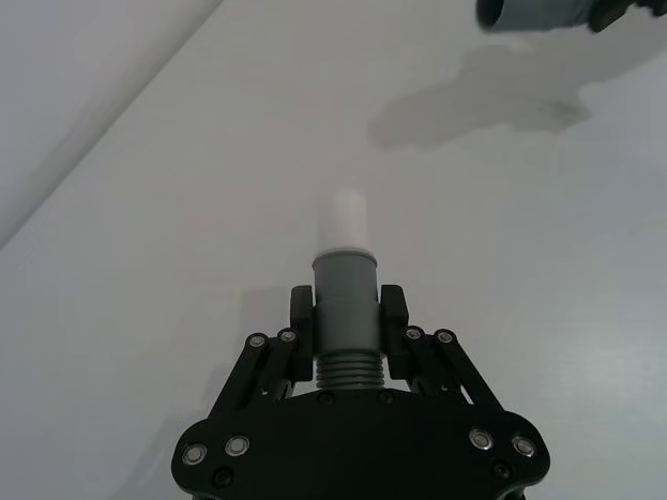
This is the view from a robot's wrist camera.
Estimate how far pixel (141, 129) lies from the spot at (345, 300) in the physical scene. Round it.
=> ~21 cm
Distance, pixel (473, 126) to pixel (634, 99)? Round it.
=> ~12 cm
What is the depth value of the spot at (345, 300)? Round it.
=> ~15 cm
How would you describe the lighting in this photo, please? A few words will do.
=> Dim, with soft shadows
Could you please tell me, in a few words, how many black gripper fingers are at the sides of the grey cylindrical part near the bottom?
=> Two fingers
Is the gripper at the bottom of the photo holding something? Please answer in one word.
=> Yes
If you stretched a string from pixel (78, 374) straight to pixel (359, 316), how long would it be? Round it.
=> ~14 cm
